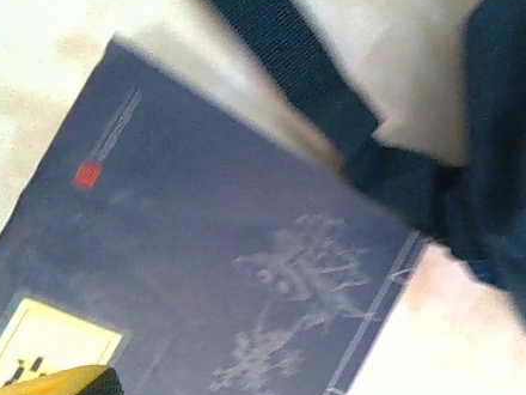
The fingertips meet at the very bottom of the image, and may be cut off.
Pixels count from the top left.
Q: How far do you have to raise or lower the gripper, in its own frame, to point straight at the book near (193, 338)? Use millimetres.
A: Down 35 mm.
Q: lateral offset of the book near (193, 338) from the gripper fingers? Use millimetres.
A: Left 47 mm.
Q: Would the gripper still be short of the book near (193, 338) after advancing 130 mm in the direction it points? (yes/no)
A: No.
